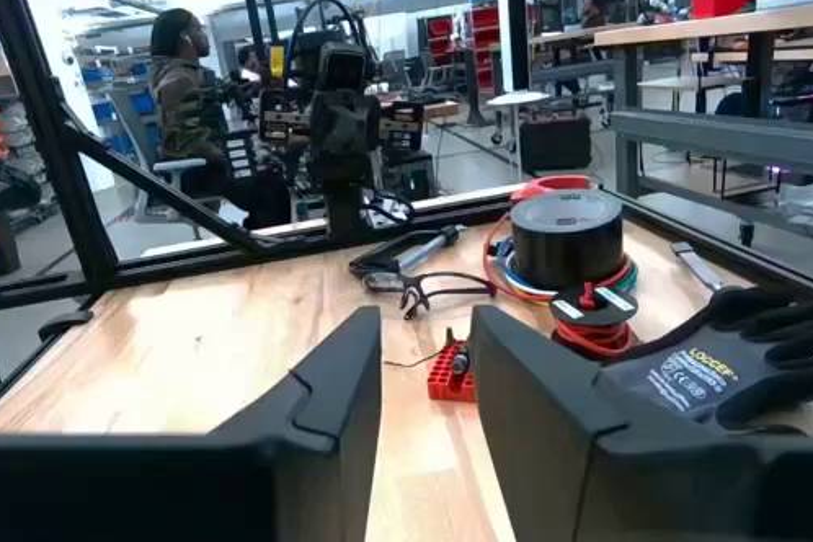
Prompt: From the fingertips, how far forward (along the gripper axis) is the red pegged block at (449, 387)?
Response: ~9.2 in

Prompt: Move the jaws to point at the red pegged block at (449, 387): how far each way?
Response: 1.8 in right, then 7.2 in down

